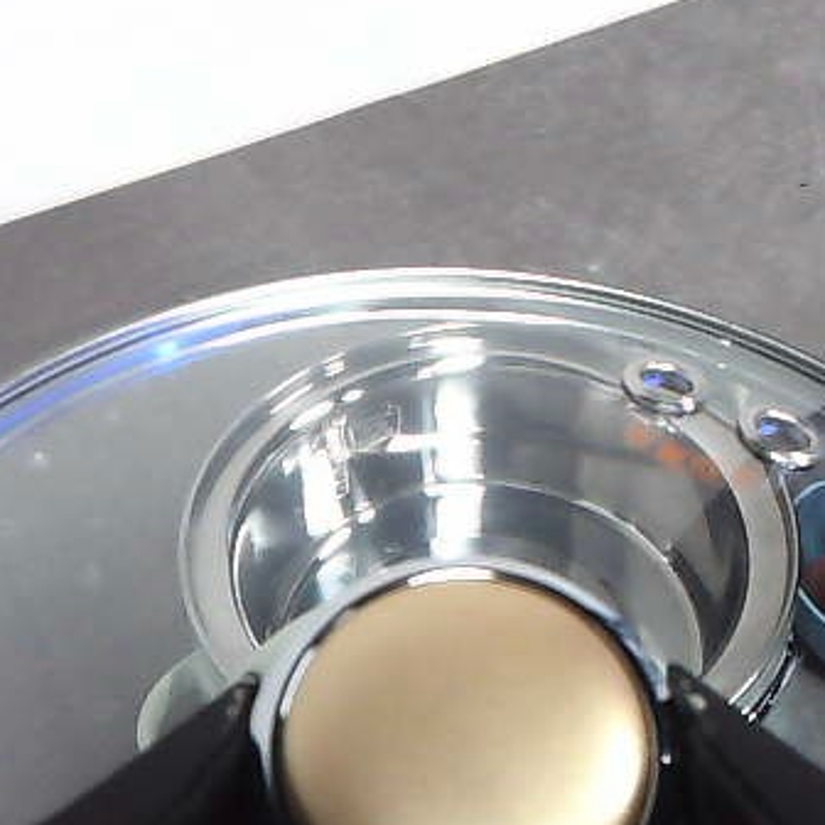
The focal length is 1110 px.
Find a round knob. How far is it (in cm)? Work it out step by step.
Location: (465, 742)
Edges: (280, 772), (654, 743)
Size in pixels = √((654 - 280)² + (772 - 743)²) = 375 px
Actual size ≈ 3.6 cm
Distance from the camera = focal length · actual size / size in pixels = 1110 · 3.6 / 375 = 10.7 cm
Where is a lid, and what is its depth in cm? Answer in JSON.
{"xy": [629, 460], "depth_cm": 21.5}
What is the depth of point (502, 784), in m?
0.102
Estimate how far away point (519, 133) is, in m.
0.881
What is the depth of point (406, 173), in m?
0.845
